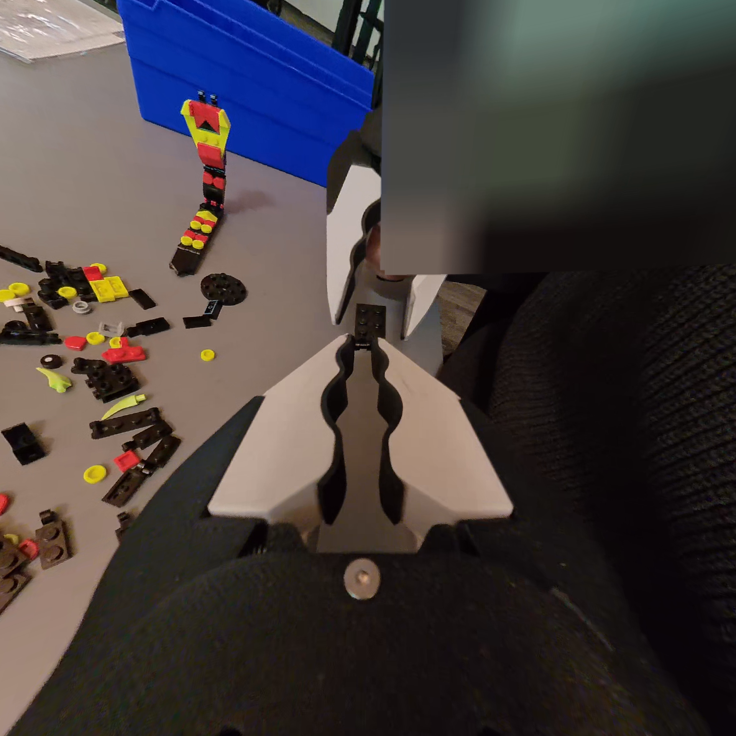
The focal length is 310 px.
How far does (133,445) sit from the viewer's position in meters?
0.156

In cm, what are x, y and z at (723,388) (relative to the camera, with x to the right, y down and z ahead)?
(13.1, 0.8, 11.4)

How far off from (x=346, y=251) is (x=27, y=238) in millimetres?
211

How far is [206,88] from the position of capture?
311 millimetres

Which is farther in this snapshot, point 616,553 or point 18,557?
point 616,553

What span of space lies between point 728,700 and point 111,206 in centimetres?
42.0

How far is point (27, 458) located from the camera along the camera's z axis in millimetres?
138

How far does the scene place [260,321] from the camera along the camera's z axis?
24.0 cm

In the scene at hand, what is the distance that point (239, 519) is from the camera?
63 millimetres

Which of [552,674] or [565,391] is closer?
[552,674]

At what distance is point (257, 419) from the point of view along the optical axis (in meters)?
0.086

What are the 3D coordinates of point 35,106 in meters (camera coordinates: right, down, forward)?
(-0.291, -0.229, 0.270)

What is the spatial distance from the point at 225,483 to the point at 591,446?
17.8cm

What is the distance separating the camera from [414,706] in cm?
3.8

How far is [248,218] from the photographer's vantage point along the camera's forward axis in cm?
30.7

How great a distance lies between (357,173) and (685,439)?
20.5 cm

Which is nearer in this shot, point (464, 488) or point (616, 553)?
point (464, 488)

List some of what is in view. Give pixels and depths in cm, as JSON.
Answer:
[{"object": "blue bin", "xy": [247, 79], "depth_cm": 30.8}, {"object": "black knit garment", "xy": [617, 398], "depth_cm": 15.4}, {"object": "small black studded plate", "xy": [370, 318], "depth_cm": 16.3}, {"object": "round black plate", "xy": [223, 288], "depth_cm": 23.9}]
